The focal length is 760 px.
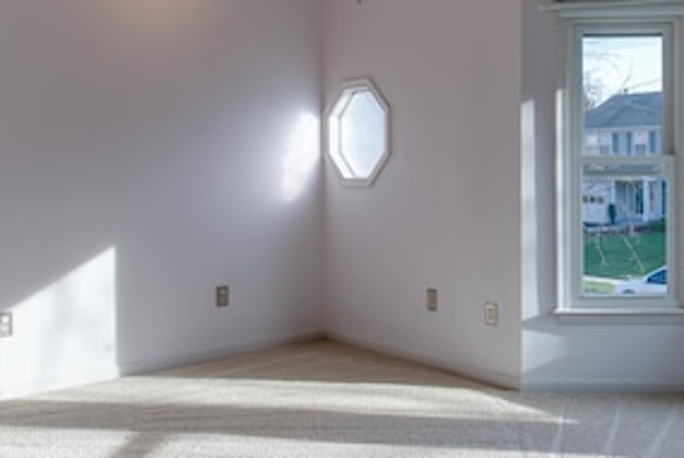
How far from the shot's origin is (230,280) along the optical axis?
4832 millimetres

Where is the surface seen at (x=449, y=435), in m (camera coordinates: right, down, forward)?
(0.48, 0.90, 3.36)

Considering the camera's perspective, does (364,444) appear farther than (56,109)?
No

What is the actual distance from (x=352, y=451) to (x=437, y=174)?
180 cm

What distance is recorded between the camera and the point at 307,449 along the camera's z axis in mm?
3220

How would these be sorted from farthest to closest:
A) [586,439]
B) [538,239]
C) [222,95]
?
1. [222,95]
2. [538,239]
3. [586,439]

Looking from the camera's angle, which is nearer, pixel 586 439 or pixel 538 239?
pixel 586 439

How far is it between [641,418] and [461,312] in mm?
1168

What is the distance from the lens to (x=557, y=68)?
12.8 ft

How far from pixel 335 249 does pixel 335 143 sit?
2.35ft

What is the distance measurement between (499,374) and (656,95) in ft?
5.57

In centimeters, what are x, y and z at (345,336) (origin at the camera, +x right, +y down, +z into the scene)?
(3, 71, 511)

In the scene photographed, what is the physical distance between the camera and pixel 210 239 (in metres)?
4.72

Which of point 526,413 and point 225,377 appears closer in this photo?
point 526,413

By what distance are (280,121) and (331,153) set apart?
15.8 inches

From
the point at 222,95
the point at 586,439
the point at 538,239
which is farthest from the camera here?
the point at 222,95

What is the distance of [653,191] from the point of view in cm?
389

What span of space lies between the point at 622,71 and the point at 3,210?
328cm

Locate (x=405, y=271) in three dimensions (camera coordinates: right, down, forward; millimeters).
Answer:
(399, 253, 4657)

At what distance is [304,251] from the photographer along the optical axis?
5.17m

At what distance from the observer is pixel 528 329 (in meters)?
3.97

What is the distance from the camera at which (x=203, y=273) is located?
4711 millimetres

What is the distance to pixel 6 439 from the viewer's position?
3.37 m
